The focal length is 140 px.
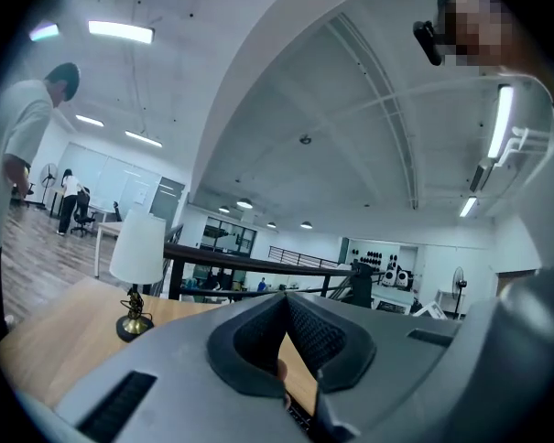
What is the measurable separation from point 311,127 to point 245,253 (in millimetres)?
6739

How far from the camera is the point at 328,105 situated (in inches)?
70.81

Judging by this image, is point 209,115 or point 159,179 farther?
point 159,179

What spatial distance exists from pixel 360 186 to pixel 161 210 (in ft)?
19.983

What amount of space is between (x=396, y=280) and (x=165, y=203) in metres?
6.998

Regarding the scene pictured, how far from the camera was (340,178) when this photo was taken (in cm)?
357.0

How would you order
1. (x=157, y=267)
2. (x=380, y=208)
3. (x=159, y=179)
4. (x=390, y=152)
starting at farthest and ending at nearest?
(x=380, y=208)
(x=159, y=179)
(x=390, y=152)
(x=157, y=267)

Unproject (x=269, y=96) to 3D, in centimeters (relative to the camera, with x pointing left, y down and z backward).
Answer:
(13.7, -210.8, -188.3)

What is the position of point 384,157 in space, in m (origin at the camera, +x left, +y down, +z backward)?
(-2.281, -1.388, -2.372)

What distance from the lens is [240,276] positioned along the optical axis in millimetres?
7525

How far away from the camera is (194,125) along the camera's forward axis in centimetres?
294.0

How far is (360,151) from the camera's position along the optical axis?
8.128 ft

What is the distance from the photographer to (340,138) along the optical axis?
2353mm

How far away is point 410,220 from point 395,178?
2.026 m

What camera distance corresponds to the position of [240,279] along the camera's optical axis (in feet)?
24.505

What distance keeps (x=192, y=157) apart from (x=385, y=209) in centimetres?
693.3

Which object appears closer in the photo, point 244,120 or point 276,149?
point 244,120

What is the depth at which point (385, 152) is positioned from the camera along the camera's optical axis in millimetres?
2227

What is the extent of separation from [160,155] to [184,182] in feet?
4.063

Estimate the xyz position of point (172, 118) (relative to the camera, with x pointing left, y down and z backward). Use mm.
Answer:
(2743, -2713, -2665)

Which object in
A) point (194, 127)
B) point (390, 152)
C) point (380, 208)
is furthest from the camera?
point (380, 208)

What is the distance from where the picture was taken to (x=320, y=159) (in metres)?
3.120

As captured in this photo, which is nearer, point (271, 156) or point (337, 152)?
point (337, 152)
